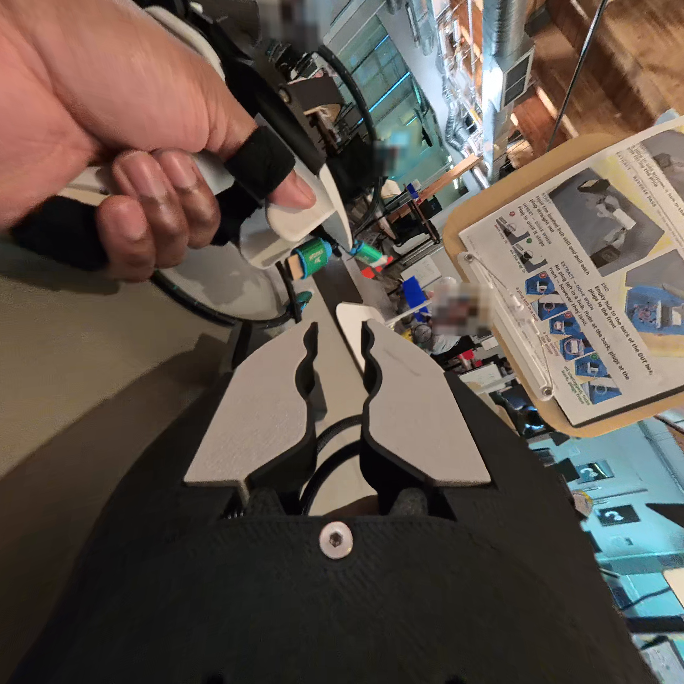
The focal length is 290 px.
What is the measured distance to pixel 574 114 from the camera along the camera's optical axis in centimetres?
339.0

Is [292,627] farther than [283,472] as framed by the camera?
No

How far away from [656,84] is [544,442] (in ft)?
12.025

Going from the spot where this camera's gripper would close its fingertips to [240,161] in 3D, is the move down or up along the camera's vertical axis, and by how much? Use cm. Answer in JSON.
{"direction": "up", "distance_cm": 7.4}

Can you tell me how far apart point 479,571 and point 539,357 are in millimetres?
392

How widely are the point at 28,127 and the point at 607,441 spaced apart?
6608mm

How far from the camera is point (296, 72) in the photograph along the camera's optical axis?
9.627 feet

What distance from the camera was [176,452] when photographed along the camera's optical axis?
0.069 m

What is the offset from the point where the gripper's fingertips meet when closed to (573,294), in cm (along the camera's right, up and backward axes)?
(28.4, 5.0, -20.7)

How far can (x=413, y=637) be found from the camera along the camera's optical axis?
0.131 feet

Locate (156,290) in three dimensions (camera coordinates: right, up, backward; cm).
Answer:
(-10.8, 3.0, -16.8)

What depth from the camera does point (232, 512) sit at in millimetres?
62

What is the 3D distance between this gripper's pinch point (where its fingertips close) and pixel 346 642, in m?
0.116

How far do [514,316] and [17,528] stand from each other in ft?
1.450

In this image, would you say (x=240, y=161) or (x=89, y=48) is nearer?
(x=89, y=48)

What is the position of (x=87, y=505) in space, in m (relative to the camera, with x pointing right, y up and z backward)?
(-0.093, -0.059, -0.105)

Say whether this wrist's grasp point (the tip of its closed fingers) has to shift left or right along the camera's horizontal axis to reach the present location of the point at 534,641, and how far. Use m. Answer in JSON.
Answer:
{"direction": "right", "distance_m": 0.027}

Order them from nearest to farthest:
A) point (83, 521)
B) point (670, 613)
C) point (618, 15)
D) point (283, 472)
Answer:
point (283, 472)
point (83, 521)
point (618, 15)
point (670, 613)

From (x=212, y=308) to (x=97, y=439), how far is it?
97 millimetres

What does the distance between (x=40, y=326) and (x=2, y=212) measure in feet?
0.142

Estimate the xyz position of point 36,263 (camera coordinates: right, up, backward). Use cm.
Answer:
(-13.4, 3.5, -12.6)

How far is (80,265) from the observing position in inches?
4.43

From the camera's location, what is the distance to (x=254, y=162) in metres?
0.132

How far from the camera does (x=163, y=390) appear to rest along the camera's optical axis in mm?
145

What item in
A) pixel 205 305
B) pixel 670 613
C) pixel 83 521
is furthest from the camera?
pixel 670 613

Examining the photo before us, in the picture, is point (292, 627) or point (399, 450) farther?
point (399, 450)

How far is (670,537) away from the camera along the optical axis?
424.8cm
